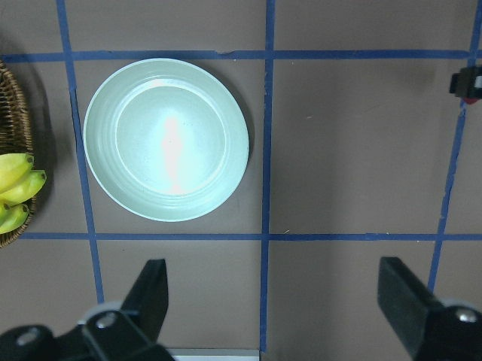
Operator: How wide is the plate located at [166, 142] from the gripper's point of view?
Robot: Roughly 20 centimeters.
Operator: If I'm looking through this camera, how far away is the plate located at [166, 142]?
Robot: Somewhere near 44 centimeters.
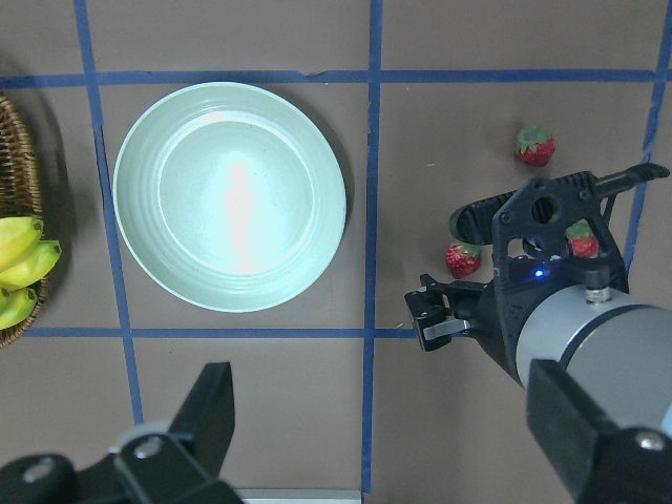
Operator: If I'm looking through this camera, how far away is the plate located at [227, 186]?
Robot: Somewhere near 43 centimeters.
